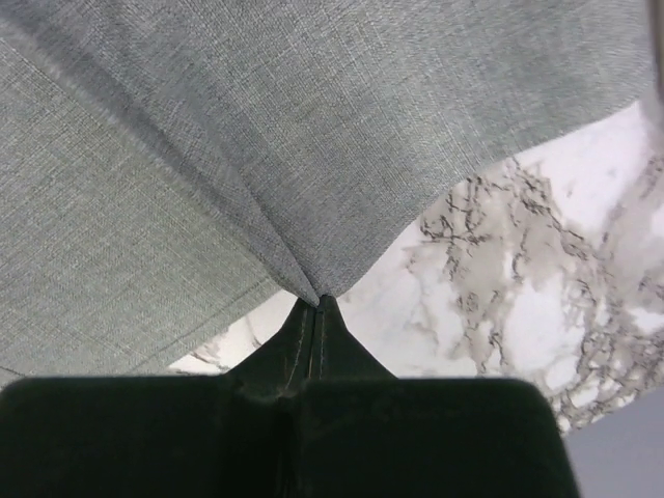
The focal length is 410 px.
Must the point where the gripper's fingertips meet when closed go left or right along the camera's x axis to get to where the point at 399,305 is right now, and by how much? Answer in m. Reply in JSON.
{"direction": "right", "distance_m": 0.039}

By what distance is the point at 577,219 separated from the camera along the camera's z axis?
0.200 metres

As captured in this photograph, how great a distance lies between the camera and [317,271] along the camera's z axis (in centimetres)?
16.5

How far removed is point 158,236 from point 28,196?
4.5 cm

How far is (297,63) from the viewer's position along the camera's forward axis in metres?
0.133

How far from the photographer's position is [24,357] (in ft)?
0.578

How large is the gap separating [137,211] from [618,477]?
0.387 m

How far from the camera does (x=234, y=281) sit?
6.96 inches

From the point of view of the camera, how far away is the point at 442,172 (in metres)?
0.161

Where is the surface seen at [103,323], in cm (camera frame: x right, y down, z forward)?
(-10.1, 3.1, 17.6)

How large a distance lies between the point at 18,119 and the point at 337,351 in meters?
0.126

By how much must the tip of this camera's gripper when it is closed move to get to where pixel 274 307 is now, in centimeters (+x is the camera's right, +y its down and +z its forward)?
(-2.2, 0.7, 4.2)

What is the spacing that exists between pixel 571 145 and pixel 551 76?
44 mm

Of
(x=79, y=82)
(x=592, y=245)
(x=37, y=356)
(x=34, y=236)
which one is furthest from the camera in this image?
(x=592, y=245)

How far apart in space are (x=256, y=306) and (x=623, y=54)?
6.82 inches

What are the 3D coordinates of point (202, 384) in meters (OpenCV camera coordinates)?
(-0.011, 0.011, 0.034)

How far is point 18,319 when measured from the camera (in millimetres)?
167

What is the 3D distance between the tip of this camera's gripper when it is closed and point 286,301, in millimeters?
45

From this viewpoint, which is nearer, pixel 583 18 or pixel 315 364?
pixel 315 364

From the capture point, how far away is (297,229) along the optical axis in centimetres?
16.1

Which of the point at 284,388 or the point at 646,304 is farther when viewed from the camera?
the point at 646,304

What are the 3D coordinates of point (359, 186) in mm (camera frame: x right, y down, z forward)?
(10, -25, 158)

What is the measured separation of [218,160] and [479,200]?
4.46 inches

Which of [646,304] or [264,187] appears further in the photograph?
[646,304]

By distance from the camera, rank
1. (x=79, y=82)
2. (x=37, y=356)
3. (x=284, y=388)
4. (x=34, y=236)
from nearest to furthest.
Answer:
1. (x=284, y=388)
2. (x=79, y=82)
3. (x=34, y=236)
4. (x=37, y=356)

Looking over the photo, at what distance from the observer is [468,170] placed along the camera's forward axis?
16.3 cm

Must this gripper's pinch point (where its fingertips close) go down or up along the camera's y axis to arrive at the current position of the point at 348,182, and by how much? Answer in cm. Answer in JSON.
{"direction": "up", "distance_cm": 4.6}
